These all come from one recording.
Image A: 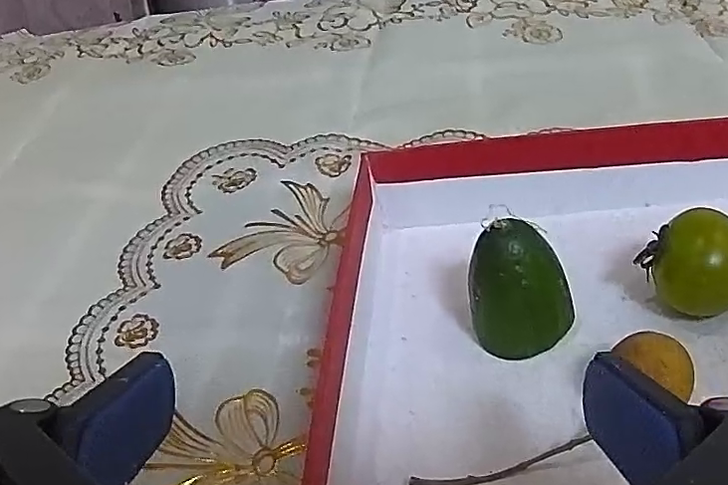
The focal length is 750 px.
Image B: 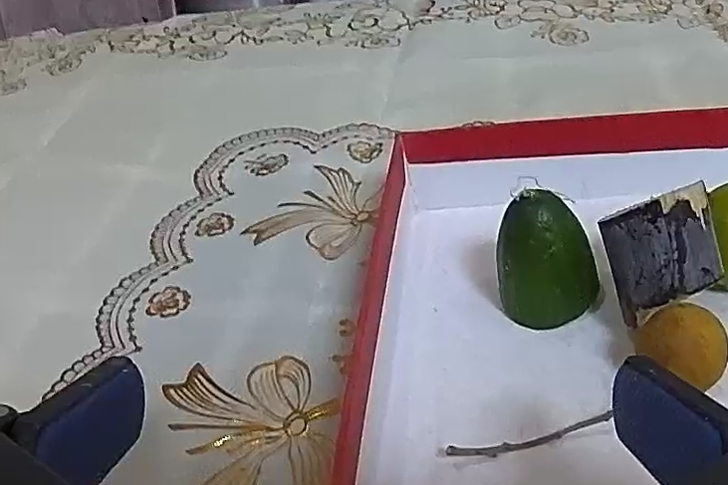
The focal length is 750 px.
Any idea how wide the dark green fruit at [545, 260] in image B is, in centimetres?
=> 3.1
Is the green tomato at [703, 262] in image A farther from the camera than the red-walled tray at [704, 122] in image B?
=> No.
